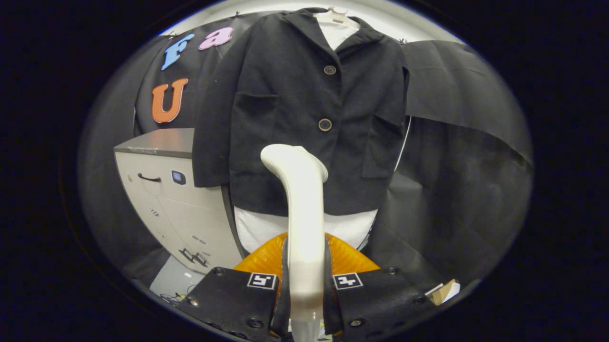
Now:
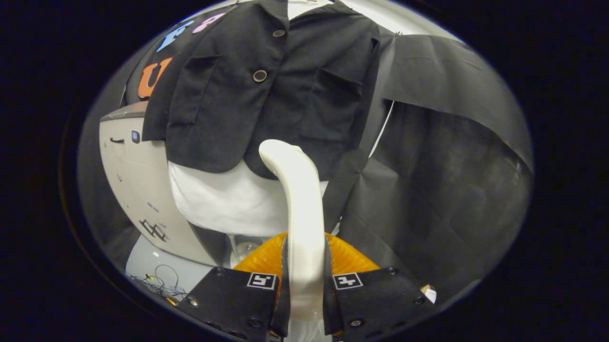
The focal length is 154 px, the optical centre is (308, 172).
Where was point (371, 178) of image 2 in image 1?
[397, 191]
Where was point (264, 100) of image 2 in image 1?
[333, 151]
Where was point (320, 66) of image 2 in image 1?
[373, 111]
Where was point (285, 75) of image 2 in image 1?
[346, 123]
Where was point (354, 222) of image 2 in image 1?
[384, 232]
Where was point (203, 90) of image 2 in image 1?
[266, 137]
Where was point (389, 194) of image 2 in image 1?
[415, 204]
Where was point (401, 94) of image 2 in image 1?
[419, 109]
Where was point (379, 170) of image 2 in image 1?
[404, 183]
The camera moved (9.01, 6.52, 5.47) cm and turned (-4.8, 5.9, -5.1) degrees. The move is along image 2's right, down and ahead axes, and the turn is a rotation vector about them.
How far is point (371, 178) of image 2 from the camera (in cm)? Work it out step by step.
Same point in image 1: (397, 191)
Lens distortion: too large to triangulate
Depth by eye ≈ 84.6 cm
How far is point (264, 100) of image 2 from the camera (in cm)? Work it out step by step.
Same point in image 1: (333, 151)
Lens distortion: too large to triangulate
Depth by eye ≈ 21.5 cm
